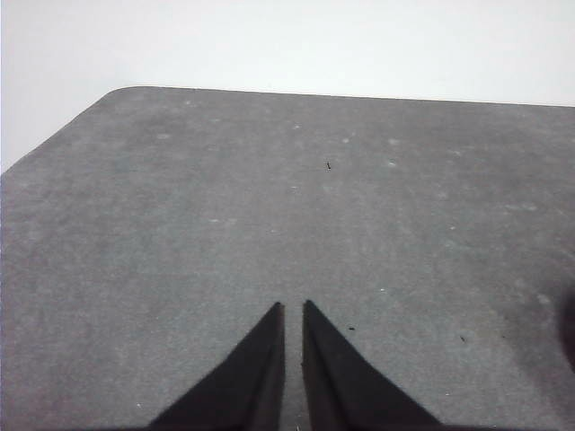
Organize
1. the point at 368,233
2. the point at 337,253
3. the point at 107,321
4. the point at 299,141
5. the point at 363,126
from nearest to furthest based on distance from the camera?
the point at 107,321
the point at 337,253
the point at 368,233
the point at 299,141
the point at 363,126

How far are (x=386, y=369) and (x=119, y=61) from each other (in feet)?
2.09

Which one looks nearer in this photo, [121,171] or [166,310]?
[166,310]

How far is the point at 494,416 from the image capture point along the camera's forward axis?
22.4 centimetres

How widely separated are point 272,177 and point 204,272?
0.17m

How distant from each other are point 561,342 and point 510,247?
10.4 cm

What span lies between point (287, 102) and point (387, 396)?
630 millimetres

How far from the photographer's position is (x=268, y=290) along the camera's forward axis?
297 millimetres

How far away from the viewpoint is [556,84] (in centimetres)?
69.7

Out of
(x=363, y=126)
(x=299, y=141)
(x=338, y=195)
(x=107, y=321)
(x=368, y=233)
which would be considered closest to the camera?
(x=107, y=321)

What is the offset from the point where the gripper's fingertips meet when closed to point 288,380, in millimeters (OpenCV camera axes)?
(-4, 66, 113)

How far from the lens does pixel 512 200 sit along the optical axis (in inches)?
16.77

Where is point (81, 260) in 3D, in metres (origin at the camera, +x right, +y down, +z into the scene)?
(-0.163, 0.034, 0.313)

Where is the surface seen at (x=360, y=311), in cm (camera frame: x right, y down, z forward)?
(4.6, 6.6, 28.4)

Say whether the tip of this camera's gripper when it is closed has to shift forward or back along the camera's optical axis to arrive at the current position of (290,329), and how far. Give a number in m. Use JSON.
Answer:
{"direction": "forward", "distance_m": 0.144}

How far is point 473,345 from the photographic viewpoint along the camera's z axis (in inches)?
10.42

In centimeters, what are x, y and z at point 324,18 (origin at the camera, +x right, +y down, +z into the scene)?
(4.7, -30.7, 63.5)

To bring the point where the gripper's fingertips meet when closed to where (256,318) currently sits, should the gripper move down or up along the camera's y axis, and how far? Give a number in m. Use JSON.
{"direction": "down", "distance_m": 0.039}

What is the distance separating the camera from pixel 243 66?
673 millimetres

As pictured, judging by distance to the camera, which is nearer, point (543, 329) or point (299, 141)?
point (543, 329)

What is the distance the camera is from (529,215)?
403mm

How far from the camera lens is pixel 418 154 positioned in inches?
20.18

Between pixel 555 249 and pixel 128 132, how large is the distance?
491mm

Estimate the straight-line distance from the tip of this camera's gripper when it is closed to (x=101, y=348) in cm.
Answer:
17.8

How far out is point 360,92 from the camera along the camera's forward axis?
27.56 inches

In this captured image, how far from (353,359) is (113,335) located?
216 millimetres

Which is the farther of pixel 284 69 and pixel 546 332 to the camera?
pixel 284 69
